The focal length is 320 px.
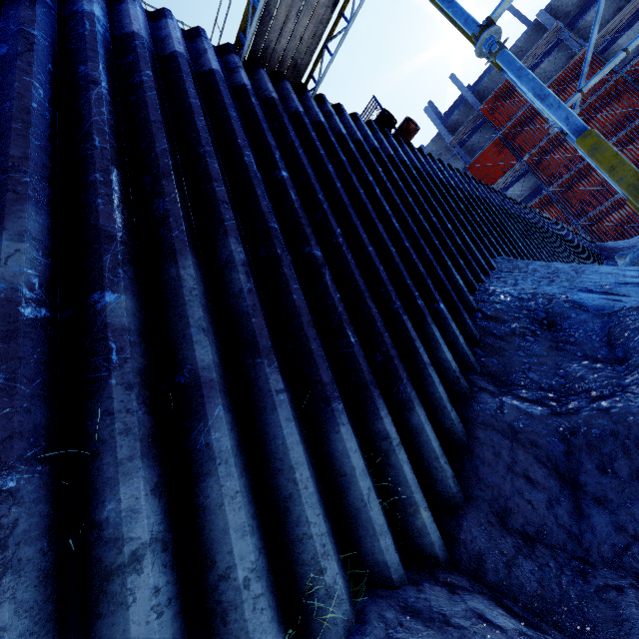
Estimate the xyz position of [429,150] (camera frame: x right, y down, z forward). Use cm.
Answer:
(1415, -2170, 4097)

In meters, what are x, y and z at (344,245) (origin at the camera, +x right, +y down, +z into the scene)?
(0.32, -0.94, 4.03)

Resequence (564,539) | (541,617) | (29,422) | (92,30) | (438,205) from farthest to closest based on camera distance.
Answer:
1. (438,205)
2. (92,30)
3. (564,539)
4. (541,617)
5. (29,422)

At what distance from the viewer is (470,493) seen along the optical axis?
2881 millimetres

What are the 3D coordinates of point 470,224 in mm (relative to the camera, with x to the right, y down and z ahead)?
(3643, -2297, 7695)

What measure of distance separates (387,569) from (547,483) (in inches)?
62.4

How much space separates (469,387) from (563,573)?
1.95 meters

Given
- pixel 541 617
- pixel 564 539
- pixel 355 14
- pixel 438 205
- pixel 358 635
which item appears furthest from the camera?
pixel 438 205

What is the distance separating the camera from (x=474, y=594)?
2.10 meters

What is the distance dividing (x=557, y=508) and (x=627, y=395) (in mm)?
1359

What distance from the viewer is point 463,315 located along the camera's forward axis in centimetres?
482

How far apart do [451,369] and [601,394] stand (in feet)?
4.63

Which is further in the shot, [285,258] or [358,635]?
[285,258]

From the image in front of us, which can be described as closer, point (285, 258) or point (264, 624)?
point (264, 624)

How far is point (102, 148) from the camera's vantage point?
273 centimetres

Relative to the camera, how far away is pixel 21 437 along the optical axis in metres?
1.55

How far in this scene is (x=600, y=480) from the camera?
2.52m

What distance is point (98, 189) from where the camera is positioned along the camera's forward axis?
8.19 feet

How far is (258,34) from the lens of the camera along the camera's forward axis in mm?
5445

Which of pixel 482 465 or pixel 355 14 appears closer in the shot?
pixel 482 465

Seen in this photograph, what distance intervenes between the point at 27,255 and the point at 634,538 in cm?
435

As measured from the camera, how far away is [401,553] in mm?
2438

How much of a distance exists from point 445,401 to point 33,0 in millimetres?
5956
